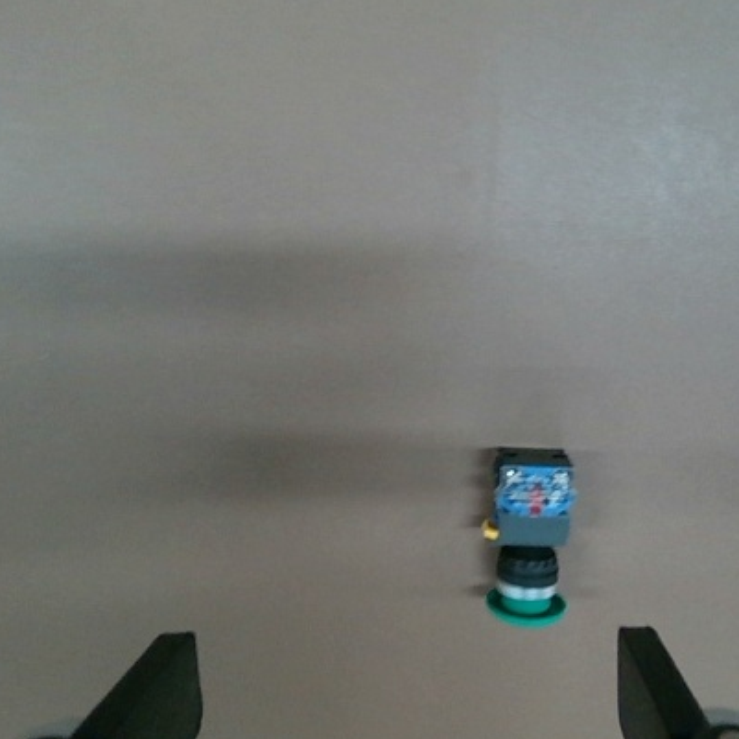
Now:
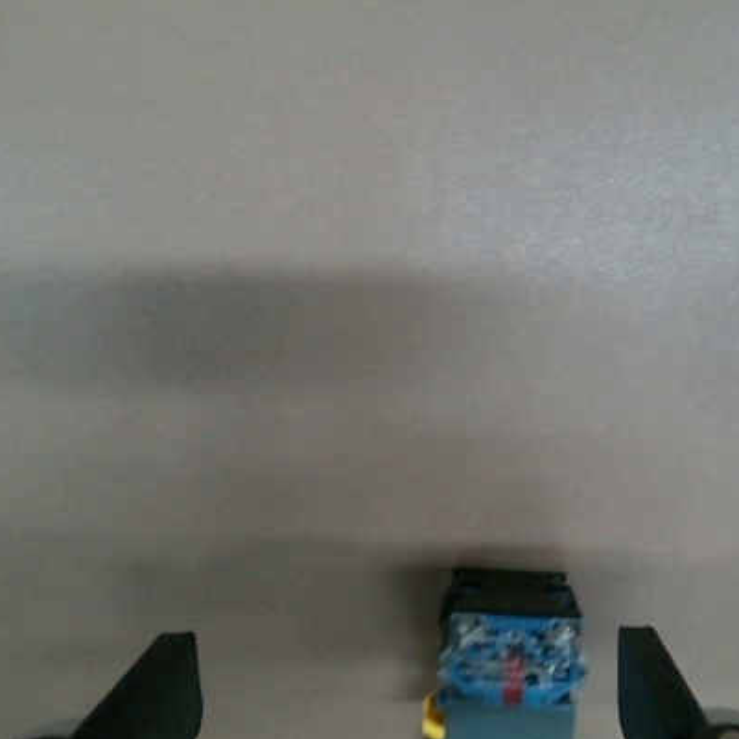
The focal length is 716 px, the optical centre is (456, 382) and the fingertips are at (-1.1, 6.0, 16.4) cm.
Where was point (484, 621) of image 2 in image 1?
[520, 469]
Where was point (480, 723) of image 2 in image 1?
[517, 526]
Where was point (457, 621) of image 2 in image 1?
[505, 471]
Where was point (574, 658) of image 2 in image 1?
[568, 490]
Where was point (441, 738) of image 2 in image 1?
[495, 537]
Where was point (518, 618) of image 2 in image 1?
[538, 467]
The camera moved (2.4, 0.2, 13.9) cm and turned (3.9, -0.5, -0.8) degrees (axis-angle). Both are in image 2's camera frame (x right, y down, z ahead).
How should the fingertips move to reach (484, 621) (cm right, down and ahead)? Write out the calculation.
In image 1: (520, 469)
Lens distortion: small
Without the rotation = (520, 469) rotated by (-3.9, 0.5, 0.8) degrees = (525, 520)
Parallax in y = 520 - 621 = -101 px
Pixels from centre = 520 - 382 = 138 px
Depth = (focal length × move down - pixels from centre × move ahead) / parallax = (716 × 0.2 - 138 × 13.9) / (-101) = (143.2 - 1918.2) / (-101) = -1775 / (-101) = 17.6 cm
Right of the camera = (x - centre x) × depth / focal length = (484 - 456) × 17.6 / 716 = 0.7 cm
Down from the camera = (y - centre y) × depth / focal length = (621 - 382) × 17.6 / 716 = 5.9 cm
Offset = (right, down, depth) - fingertips = (0.7, 5.9, 17.6) - (-1.1, 6.0, 16.4) = (1.8, -0.1, 1.2) cm
If I closed now, would that point be between the fingertips? maybe
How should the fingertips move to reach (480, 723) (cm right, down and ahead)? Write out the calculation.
In image 1: (517, 526)
Lens distortion: small
Without the rotation = (517, 526) rotated by (-3.9, 0.5, 0.8) degrees = (522, 579)
Parallax in y = 579 - 723 = -144 px
Pixels from centre = 579 - 382 = 197 px
Depth = (focal length × move down - pixels from centre × move ahead) / parallax = (716 × 0.2 - 197 × 13.9) / (-144) = (143.2 - 2738.3) / (-144) = -2595.1 / (-144) = 18.0 cm
Right of the camera = (x - centre x) × depth / focal length = (480 - 456) × 18.0 / 716 = 0.6 cm
Down from the camera = (y - centre y) × depth / focal length = (723 - 382) × 18.0 / 716 = 8.6 cm
Offset = (right, down, depth) - fingertips = (0.6, 8.6, 18.0) - (-1.1, 6.0, 16.4) = (1.7, 2.6, 1.6) cm
If I closed now, would that point be between the fingertips? no
